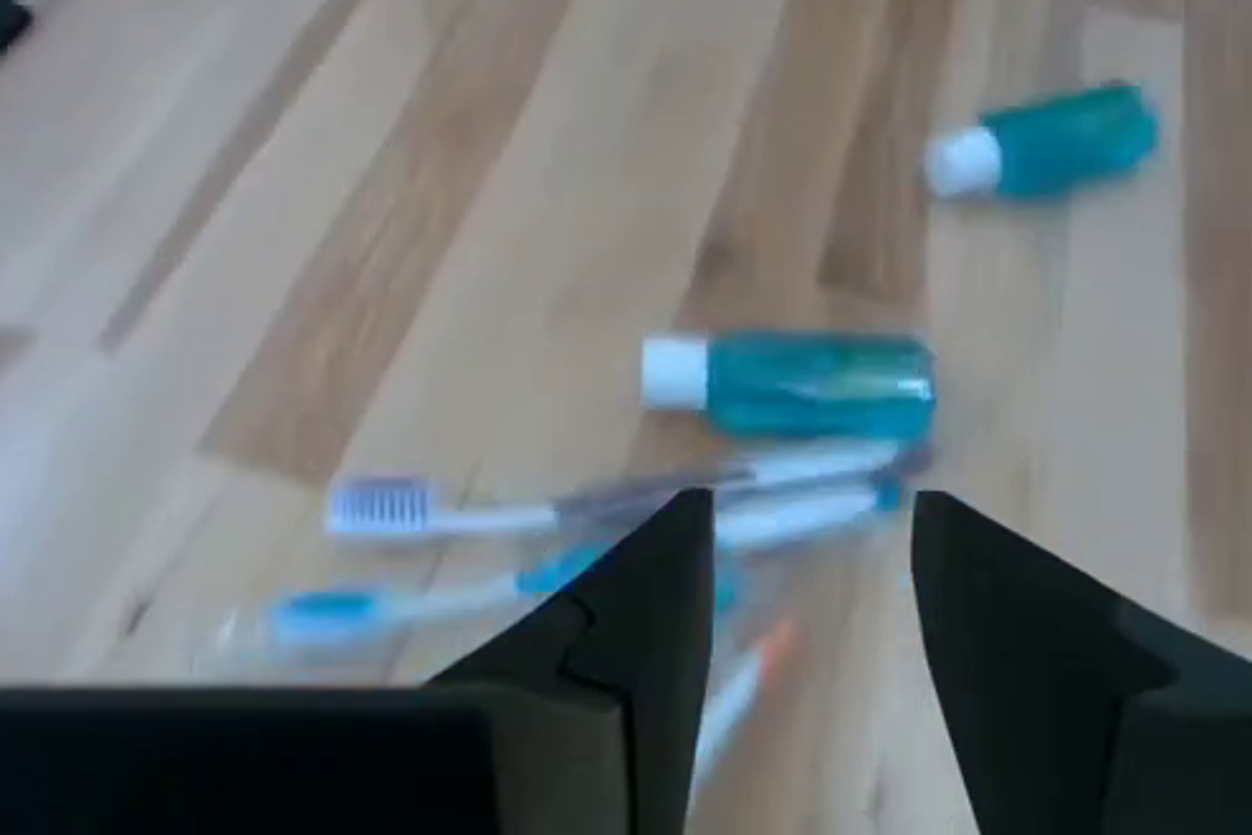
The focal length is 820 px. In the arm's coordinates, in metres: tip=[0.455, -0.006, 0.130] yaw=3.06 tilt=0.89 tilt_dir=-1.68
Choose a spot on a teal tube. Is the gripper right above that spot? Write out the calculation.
Teal tube: pixel (797, 380)
Spot straight below the gripper: (752, 698)
Offset right in the image ≈ 0.014 m
Offset up in the image ≈ 0.091 m
Image right, in the arm's axes = (cos(yaw), sin(yaw)) = (cos(3.06), sin(3.06)) = (-0.997, 0.082)
Image up, in the arm's axes = (-sin(yaw), cos(yaw)) = (-0.082, -0.997)
Move = offset right × image right + offset up × image up = 0.014 × (-0.997, 0.082) + 0.091 × (-0.082, -0.997) = (-0.021, -0.090) m
Target = tip + move = (0.455, -0.006) + (-0.021, -0.090) = (0.434, -0.096) m
Length of the move = √((-0.021)² + (-0.090)²) = 0.092 m
Lined up (within 0.02 m)? 0.092 ≥ 0.02, so no
